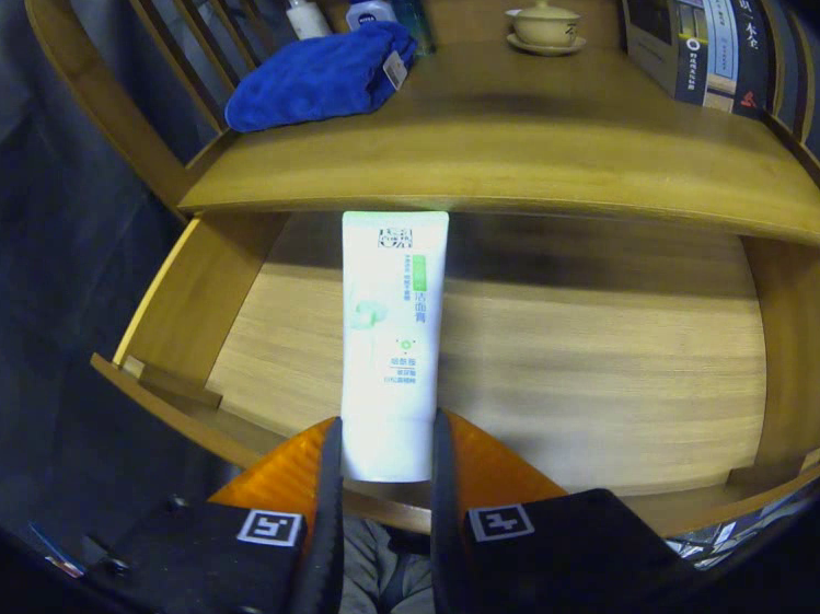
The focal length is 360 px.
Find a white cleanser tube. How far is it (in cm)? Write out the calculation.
Location: (393, 329)
Endpoints: (343, 347), (438, 347)
Size in pixels = 438 - 343 = 95 px
Real size: about 3.6 cm
Depth = focal length * real size / size in pixels = 360 * 3.6 / 95 = 13.6 cm
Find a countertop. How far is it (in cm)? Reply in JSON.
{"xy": [508, 155], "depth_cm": 21.2}
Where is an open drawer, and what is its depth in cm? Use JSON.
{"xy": [609, 384], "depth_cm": 22.6}
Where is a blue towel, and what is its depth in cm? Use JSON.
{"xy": [318, 79], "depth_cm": 27.3}
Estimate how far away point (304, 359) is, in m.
0.32
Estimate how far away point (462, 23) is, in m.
0.36
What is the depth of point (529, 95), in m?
0.25
